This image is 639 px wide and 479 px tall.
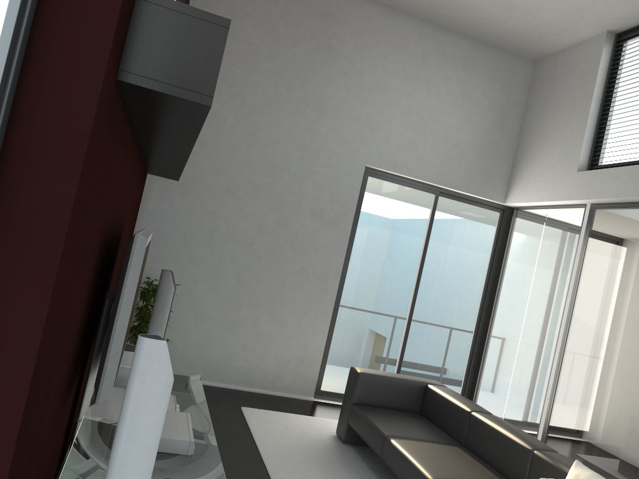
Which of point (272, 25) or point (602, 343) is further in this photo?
point (272, 25)

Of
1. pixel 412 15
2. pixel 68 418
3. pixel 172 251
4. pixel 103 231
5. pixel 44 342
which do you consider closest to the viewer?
pixel 44 342

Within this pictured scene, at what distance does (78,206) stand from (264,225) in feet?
14.3

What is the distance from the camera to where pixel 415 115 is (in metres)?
6.38

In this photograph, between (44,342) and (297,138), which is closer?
(44,342)

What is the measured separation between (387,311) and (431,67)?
9.48 feet

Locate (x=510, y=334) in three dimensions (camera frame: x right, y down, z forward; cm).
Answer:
(219, 109, 634)

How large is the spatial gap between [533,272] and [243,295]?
3228mm

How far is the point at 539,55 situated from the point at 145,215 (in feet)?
16.1

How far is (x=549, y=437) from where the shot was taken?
5.41 meters

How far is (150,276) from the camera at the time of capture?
5.63 metres

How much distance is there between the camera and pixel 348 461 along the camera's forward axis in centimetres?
449

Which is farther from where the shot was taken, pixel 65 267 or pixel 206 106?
pixel 206 106

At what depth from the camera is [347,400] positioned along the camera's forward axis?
4935mm

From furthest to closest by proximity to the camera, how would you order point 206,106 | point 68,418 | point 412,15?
1. point 412,15
2. point 68,418
3. point 206,106

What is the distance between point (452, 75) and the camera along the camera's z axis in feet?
21.3

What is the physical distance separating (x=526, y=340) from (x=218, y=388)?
11.0 feet

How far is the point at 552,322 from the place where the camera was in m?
5.74

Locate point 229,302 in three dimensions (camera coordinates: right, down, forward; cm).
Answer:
(-96, 67, 586)

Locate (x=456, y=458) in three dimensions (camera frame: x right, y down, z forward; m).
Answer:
(0.97, 1.55, 3.91)

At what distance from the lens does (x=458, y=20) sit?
20.4 ft

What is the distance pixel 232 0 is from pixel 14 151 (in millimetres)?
4875

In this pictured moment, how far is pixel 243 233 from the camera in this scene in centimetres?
588
